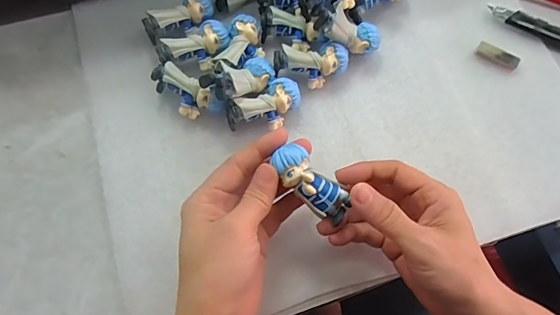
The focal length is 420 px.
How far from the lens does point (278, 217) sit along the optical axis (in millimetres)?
293

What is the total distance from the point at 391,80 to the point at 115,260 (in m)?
0.271

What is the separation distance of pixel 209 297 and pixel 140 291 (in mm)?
99

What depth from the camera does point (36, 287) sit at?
1.015ft

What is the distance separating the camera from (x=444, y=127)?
1.159 feet

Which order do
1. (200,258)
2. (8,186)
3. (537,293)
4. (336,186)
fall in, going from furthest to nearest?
1. (537,293)
2. (8,186)
3. (336,186)
4. (200,258)

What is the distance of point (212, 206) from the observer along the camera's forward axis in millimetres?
257

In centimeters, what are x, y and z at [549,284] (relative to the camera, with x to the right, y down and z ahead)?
(31.6, 15.0, 48.3)

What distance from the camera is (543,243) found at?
0.477m

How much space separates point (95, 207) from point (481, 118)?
0.326 metres

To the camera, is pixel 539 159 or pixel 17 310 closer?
pixel 17 310

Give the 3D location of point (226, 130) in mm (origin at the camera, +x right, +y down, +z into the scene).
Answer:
(-44, -22, 350)

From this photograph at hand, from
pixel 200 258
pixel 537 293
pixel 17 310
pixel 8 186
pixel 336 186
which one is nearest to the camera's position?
pixel 200 258

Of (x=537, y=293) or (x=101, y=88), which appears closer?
(x=101, y=88)

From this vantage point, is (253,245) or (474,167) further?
(474,167)

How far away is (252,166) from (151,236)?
104 millimetres

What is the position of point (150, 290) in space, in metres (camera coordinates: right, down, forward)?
(-0.094, 0.096, 0.303)

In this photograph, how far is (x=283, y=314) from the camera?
0.299 m

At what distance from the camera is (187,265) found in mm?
240

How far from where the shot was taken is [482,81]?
0.368 m

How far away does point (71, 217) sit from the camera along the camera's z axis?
12.84 inches

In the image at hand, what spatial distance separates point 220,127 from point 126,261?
12.8 centimetres

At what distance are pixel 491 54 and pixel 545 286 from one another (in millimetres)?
300
